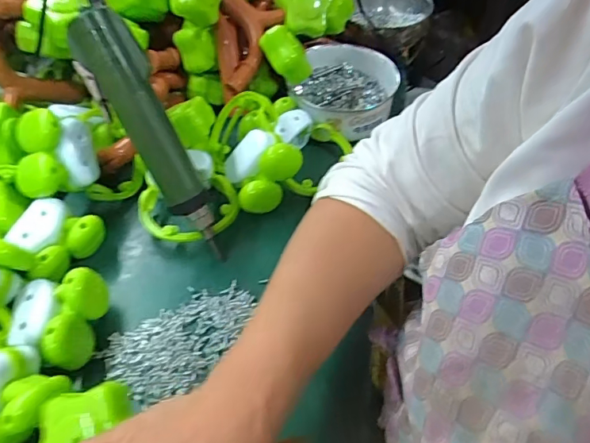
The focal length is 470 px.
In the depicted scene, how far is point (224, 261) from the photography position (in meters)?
0.48

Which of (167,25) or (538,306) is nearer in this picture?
(538,306)

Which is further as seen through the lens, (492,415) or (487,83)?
(487,83)

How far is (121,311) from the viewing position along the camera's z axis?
446 mm

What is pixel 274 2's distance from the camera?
0.55 meters

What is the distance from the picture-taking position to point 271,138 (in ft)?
1.63

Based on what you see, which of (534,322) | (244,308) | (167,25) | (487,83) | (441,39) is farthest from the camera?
(441,39)

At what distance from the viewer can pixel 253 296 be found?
0.46m

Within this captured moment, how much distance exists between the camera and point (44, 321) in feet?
1.28

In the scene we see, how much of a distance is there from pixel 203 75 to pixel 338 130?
0.595 feet

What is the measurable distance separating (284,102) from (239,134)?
0.218ft

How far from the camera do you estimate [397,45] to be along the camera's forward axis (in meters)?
0.65

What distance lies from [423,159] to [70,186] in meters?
0.34

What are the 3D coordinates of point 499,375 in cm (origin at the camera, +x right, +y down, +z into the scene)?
(10.3, 7.8, 23.5)

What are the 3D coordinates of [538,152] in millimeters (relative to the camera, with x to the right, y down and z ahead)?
(118, -34, 227)

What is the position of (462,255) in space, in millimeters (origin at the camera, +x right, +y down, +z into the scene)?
(92, 19, 258)

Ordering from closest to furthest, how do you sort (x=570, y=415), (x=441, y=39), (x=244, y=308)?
(x=570, y=415) < (x=244, y=308) < (x=441, y=39)

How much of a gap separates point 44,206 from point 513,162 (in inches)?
15.76

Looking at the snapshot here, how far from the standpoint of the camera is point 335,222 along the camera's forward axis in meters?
0.35

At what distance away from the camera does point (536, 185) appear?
0.23 m

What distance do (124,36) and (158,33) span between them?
23.3 centimetres

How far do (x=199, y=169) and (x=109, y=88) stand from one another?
0.13m
